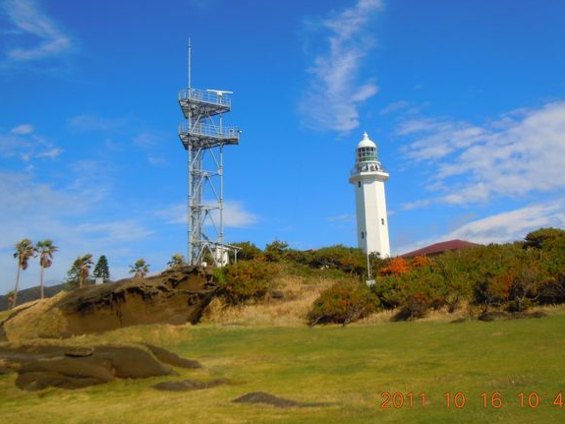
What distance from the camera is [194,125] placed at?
42.5 metres

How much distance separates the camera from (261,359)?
1702 cm

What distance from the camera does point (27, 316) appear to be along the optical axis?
84.0 feet

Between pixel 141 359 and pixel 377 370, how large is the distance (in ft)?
20.4

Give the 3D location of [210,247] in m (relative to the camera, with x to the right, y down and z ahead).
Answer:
(-5.57, 2.75, 41.97)

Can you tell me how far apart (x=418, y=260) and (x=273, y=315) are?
435 inches

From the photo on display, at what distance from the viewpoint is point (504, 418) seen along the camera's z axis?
26.3 ft

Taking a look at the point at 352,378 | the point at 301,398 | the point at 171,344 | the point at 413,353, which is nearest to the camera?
the point at 301,398

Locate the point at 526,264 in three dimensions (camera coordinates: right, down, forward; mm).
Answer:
(11431, 2445, 25267)

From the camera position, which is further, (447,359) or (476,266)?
(476,266)

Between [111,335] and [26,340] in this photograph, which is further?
[111,335]

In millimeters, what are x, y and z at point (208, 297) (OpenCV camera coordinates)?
(-4033, 4681, 29562)

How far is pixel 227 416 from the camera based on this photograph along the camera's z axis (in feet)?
31.5

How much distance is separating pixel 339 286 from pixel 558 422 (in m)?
20.8

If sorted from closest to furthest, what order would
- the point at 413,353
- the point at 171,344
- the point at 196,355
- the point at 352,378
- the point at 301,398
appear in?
the point at 301,398
the point at 352,378
the point at 413,353
the point at 196,355
the point at 171,344

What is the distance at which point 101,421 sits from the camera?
395 inches

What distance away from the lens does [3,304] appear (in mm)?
65873

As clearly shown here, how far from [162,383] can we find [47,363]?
10.4 ft

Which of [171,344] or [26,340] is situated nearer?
[26,340]

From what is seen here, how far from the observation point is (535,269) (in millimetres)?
23878

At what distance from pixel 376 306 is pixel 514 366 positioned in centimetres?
1520

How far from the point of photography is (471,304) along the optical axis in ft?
82.5

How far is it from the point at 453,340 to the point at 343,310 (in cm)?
1018
